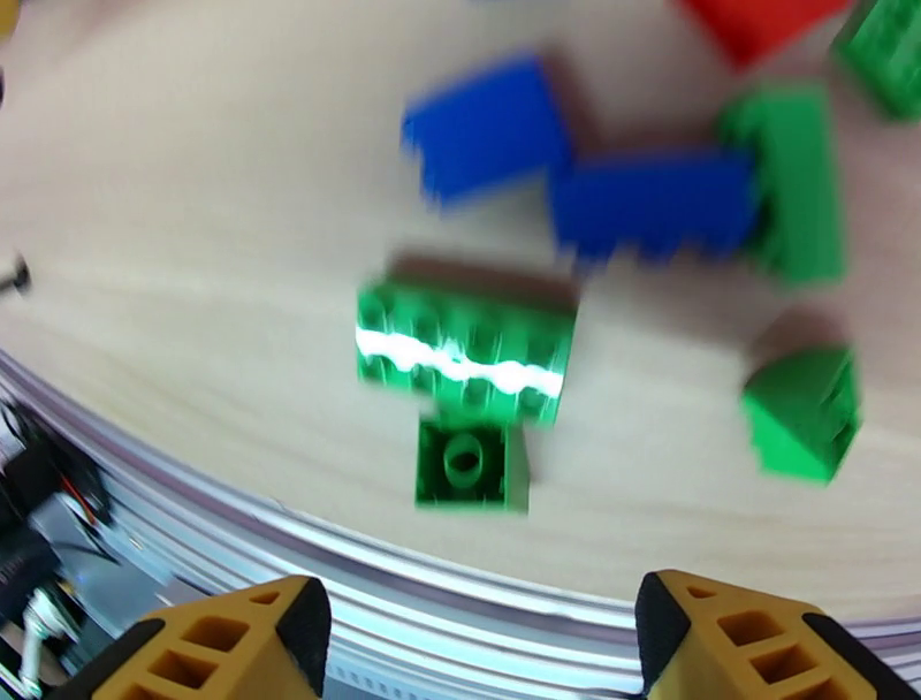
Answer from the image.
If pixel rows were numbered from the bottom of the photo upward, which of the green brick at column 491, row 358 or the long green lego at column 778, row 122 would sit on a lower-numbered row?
the green brick
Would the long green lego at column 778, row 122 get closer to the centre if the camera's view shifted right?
yes
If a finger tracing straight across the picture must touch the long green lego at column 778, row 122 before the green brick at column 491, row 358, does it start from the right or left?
right
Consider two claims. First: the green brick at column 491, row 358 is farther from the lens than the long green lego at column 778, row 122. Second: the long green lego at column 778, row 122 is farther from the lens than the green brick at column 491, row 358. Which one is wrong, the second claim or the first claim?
the second claim
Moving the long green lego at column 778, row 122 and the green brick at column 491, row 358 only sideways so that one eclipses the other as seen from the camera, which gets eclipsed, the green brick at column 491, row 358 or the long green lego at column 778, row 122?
the green brick
